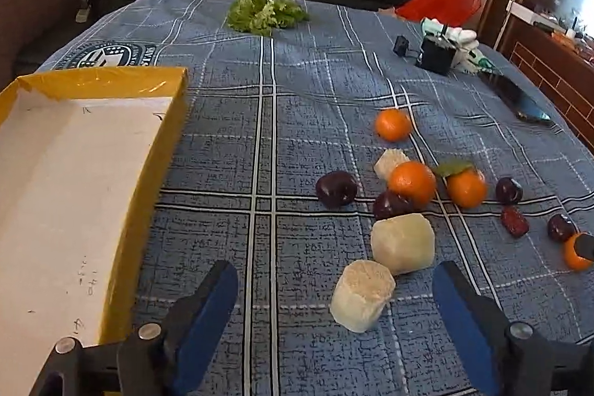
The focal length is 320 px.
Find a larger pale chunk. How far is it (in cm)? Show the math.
Pixel: (403, 243)
Opposite edges: (372, 251), (434, 237)
Size in the image = sqrt((434 - 372)^2 + (251 - 237)^2) = 64 px
Real size ≈ 4.0 cm
Distance = focal length * real size / size in the image = 320 * 4.0 / 64 = 20.0 cm
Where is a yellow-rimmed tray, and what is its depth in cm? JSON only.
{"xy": [165, 141], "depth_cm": 20.8}
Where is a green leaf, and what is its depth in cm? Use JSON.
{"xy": [453, 169], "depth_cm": 25.5}
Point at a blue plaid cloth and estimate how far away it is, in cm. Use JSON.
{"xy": [285, 120], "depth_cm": 30.4}
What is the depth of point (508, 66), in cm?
60.0
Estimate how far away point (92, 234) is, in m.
0.166
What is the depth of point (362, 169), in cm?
27.6
